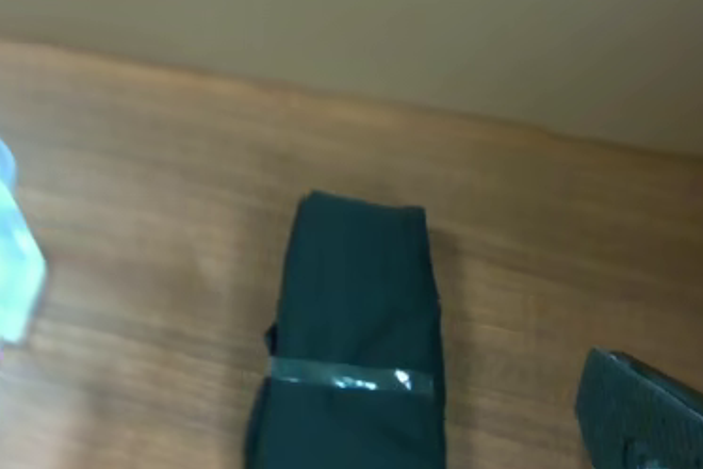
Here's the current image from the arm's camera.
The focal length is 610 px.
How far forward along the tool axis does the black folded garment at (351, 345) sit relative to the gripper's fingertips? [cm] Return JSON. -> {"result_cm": 21.9}
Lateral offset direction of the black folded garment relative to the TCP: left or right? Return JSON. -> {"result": "right"}
